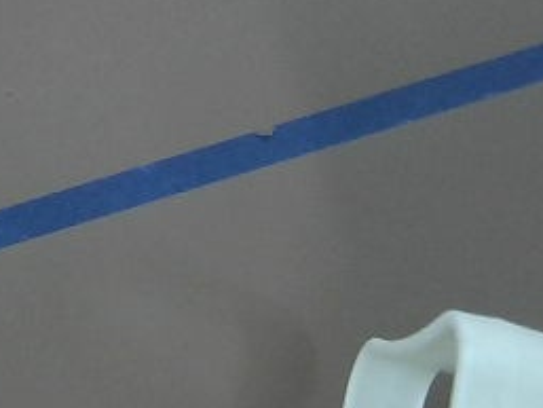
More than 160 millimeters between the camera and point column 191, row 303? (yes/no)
Yes.
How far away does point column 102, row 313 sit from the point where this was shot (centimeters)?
25.5 centimeters.
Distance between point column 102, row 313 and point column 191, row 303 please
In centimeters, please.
2.4 centimeters.
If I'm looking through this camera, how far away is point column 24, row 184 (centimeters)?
25.5 centimeters.
